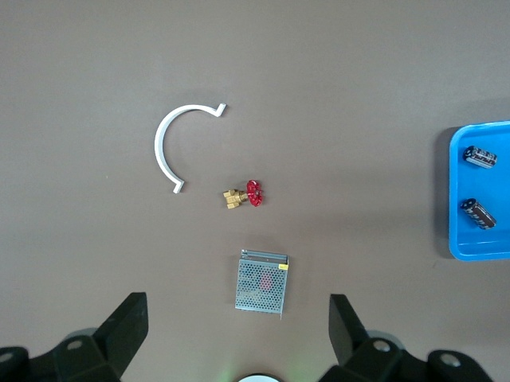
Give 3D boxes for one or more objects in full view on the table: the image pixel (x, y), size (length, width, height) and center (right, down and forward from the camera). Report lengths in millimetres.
- white curved plastic part: [163, 126]; [194, 97, 25]; [-145, -102, 610] mm

